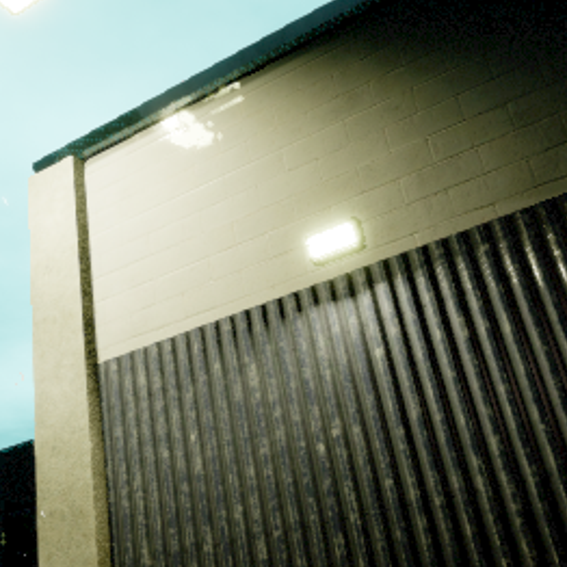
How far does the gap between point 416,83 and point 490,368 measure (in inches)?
104

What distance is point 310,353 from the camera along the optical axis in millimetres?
5896

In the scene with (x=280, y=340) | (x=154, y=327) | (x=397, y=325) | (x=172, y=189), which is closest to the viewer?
(x=397, y=325)

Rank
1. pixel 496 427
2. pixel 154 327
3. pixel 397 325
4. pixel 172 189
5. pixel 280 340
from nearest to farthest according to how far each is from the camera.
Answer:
pixel 496 427 → pixel 397 325 → pixel 280 340 → pixel 154 327 → pixel 172 189

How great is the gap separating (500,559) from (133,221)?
15.5ft

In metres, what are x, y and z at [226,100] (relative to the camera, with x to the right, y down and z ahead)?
(-0.63, -1.90, 7.25)

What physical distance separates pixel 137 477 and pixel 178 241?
2.33 metres

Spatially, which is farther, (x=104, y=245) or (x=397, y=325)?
(x=104, y=245)

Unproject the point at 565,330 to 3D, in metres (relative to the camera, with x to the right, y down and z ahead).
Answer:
(1.98, 0.34, 5.09)

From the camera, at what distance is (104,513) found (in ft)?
20.5

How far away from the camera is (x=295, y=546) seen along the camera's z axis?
5419mm

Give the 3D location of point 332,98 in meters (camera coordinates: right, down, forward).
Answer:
(0.43, -1.74, 6.65)

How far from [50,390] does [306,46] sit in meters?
4.29

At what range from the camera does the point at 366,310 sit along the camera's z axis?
5800 mm

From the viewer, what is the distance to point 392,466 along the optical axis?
5.30m

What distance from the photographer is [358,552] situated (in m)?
5.20

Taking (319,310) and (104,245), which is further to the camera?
(104,245)

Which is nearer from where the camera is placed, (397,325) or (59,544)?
(397,325)

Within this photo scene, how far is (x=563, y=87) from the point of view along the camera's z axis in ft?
18.7

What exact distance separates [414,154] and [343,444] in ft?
8.29

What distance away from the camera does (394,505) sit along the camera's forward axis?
17.1 feet

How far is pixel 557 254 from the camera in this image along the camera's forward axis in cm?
529

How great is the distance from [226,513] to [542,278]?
3134 mm
